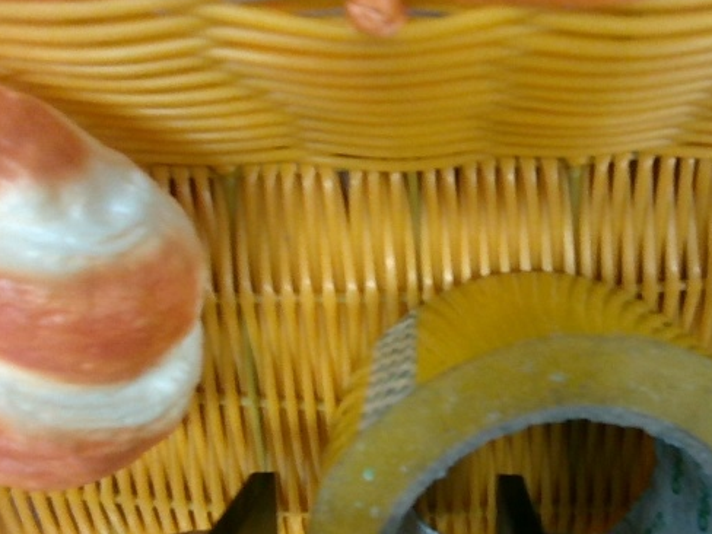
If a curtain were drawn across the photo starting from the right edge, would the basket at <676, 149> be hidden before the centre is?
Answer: yes
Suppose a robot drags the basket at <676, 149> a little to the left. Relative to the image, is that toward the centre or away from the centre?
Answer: toward the centre
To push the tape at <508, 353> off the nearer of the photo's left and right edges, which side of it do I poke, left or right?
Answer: left
